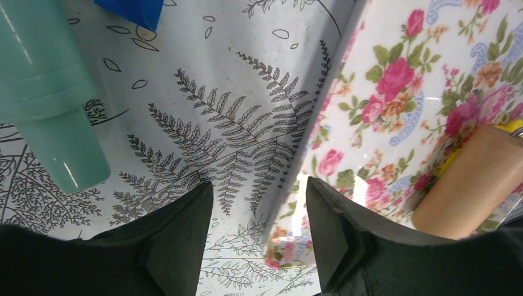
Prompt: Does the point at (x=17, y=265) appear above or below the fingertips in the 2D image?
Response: In the 2D image, the point at (x=17, y=265) is below the fingertips.

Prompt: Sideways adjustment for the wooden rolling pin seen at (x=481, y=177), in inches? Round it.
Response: About 6 in to the right.

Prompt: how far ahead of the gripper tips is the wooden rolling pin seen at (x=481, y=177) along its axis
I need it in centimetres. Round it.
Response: 2 cm.

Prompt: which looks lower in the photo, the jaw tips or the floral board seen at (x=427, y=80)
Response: The jaw tips are lower in the photo.

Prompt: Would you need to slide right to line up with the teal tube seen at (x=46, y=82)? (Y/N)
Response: N

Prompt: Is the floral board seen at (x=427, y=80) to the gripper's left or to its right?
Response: Right, no doubt.

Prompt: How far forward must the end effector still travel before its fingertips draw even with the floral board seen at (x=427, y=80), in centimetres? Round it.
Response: 6 cm more.

